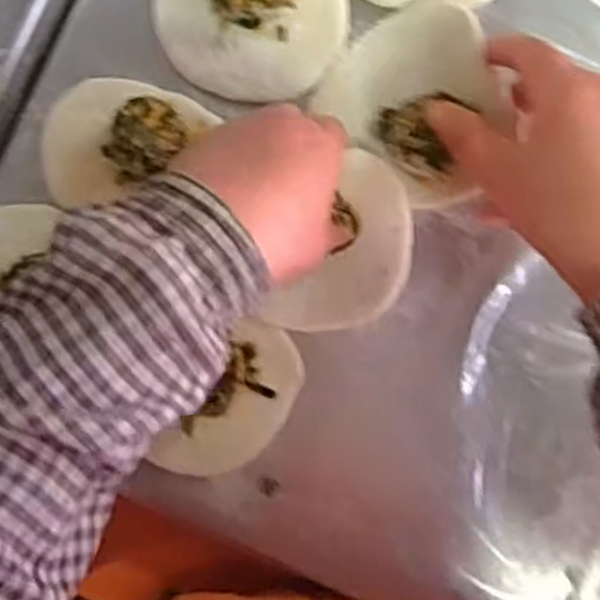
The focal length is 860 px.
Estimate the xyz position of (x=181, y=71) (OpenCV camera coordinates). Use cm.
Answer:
(-6.0, -11.6, 42.6)

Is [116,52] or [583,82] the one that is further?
[116,52]

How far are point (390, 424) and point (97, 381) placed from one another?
203 mm

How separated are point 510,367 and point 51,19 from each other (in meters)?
0.29

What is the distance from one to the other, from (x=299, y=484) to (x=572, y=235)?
185 mm

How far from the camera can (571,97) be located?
14.86 inches

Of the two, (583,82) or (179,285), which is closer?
(179,285)

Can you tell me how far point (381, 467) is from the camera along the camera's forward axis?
17.72 inches

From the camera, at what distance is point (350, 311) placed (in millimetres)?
443

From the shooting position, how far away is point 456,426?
45.4 cm

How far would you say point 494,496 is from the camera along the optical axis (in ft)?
1.52

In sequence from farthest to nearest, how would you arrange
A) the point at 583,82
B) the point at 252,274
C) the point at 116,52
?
the point at 116,52 → the point at 583,82 → the point at 252,274

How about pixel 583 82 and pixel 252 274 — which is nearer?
pixel 252 274

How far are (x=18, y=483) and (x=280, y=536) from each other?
20.9 centimetres

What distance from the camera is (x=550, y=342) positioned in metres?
0.46

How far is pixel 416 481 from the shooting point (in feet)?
1.48

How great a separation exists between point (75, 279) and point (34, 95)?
177mm

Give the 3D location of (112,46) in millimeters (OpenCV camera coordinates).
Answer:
(-97, -131, 429)

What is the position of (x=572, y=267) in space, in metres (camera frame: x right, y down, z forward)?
(0.109, -0.014, 0.360)

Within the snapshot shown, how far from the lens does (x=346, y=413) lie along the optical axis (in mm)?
449

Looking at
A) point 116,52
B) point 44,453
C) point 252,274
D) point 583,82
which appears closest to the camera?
point 44,453

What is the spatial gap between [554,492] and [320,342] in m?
0.14

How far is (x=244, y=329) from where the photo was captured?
1.419 feet
